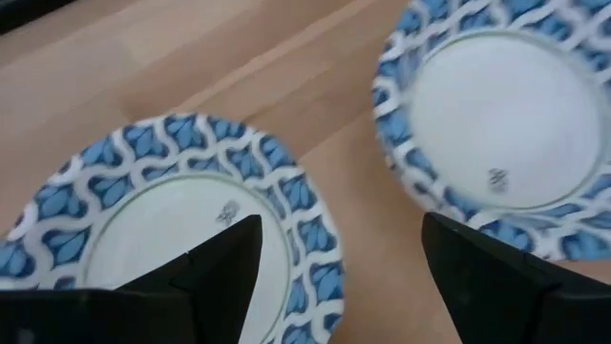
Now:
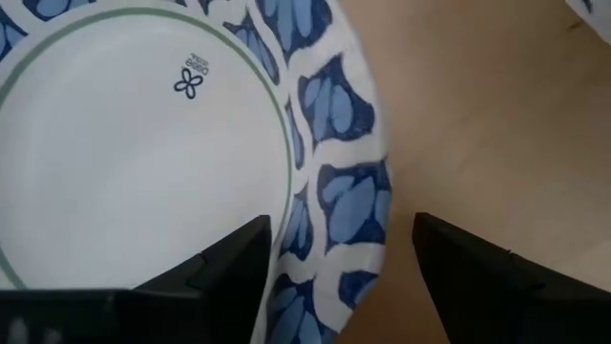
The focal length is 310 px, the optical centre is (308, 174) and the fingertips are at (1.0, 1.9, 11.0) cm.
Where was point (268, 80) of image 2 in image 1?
[278, 217]
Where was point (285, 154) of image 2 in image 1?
[286, 260]
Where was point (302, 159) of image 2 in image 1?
[298, 260]
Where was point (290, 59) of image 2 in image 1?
[294, 212]
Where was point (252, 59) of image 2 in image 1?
[269, 206]
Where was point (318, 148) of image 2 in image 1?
[309, 255]
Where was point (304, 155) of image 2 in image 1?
[299, 258]
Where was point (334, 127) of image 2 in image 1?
[318, 245]
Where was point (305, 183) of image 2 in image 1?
[301, 273]
